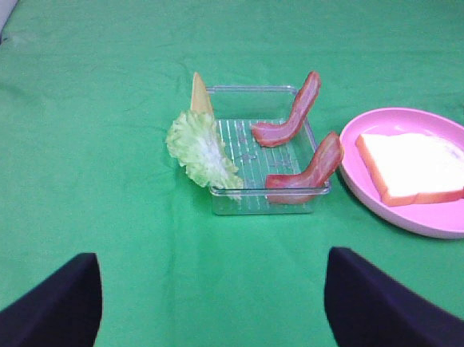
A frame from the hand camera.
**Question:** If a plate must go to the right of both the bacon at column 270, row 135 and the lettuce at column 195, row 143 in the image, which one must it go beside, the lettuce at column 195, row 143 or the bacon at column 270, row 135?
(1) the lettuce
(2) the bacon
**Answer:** 2

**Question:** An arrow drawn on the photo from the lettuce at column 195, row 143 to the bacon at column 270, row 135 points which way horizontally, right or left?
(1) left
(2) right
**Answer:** 2

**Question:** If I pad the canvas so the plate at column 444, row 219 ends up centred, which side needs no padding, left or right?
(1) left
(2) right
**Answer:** 1

